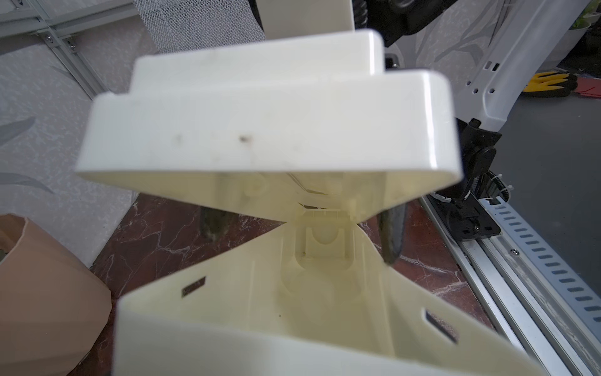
Question: Point (220, 134) from point (535, 167), distance (metres)? Tell me briefly.
Answer: My estimate is 0.616 metres.

Question: Point (536, 331) from point (66, 236), distance (metres)? Tell me briefly.
Answer: My estimate is 0.824 metres.

Question: Point (127, 13) from point (95, 214), distance (metres)? Tell me briefly.
Answer: My estimate is 0.442 metres.

